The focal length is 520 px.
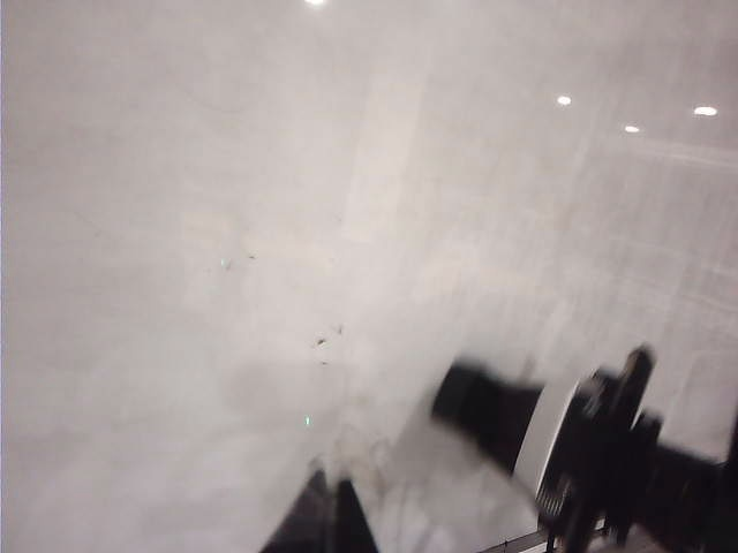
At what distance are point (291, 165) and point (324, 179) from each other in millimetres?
21

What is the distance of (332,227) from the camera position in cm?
30.0

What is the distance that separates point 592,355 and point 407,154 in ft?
0.974

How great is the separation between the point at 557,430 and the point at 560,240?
0.553 feet

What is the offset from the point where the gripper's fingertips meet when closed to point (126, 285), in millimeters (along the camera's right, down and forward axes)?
(-111, -34, 156)

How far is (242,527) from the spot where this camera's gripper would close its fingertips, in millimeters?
282

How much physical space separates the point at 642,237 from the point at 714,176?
0.345 ft

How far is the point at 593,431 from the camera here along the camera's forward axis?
12.02 inches

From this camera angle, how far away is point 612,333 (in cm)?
50.0

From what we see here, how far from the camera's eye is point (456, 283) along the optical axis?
1.211 feet

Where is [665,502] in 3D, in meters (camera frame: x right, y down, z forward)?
(0.163, 0.128, 0.298)

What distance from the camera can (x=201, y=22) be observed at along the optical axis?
0.229 meters

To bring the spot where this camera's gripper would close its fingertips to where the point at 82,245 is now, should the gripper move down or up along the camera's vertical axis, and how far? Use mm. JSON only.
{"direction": "up", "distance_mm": 52}

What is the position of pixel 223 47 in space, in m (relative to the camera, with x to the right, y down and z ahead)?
(-0.070, -0.104, 0.237)

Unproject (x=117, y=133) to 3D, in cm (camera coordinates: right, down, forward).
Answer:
(-11.3, -6.3, 22.7)

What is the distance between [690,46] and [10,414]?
517 mm

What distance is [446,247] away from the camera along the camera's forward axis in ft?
1.157

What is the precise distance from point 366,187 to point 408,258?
2.36 inches

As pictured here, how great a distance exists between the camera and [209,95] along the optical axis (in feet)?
0.791

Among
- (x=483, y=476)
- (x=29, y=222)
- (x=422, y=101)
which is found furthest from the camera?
(x=483, y=476)

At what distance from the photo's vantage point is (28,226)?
0.222 m

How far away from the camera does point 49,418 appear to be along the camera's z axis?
0.828 ft

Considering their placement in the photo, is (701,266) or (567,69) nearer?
(567,69)

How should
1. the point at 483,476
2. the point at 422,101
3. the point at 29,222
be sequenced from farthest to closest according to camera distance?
the point at 483,476 > the point at 422,101 > the point at 29,222

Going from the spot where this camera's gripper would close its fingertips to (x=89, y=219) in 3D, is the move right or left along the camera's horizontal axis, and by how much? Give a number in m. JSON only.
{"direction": "left", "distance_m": 0.119}

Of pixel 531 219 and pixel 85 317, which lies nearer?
pixel 85 317
